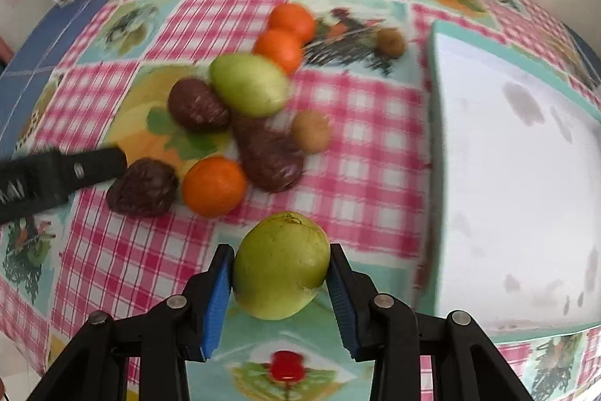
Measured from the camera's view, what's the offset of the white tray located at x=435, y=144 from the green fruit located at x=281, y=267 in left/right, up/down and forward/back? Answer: Right: 0.100 m, up: 0.056 m, forward: 0.053 m
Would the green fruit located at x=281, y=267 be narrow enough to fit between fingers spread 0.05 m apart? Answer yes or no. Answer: Yes
